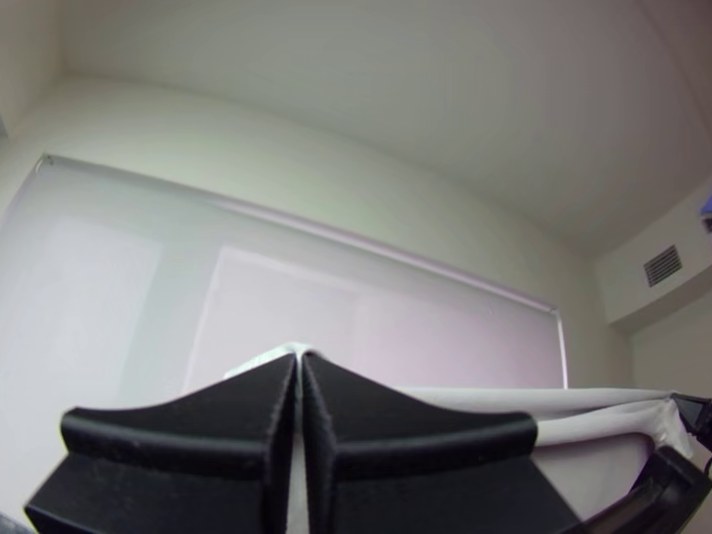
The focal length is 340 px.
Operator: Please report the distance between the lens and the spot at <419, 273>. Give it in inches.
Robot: I'd say 36.0 inches.
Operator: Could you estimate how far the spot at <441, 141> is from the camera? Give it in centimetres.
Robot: It's 101.1 centimetres away.
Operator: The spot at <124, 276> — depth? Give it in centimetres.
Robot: Depth: 62.6 centimetres.
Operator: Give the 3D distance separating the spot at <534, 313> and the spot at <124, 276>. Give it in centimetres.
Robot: Approximately 119.1 centimetres.
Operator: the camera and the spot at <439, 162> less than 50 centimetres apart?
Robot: no
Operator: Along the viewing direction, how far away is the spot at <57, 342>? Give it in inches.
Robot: Close to 19.6 inches.
